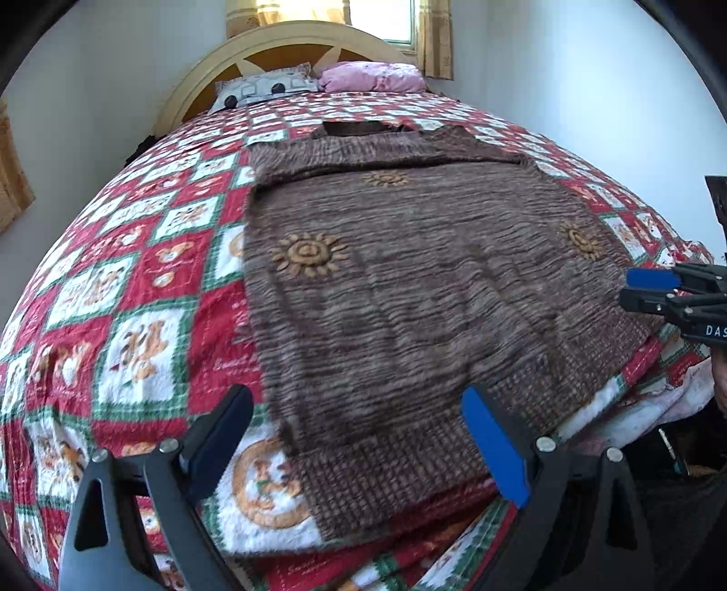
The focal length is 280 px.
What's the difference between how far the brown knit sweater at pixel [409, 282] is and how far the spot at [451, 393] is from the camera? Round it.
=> 2 in
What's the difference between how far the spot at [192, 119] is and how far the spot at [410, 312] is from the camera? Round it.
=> 38 in
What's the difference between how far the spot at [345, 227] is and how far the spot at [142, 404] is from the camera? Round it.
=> 4 in
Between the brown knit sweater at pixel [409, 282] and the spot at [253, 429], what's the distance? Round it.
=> 5 in
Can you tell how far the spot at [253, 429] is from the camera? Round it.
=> 5 in
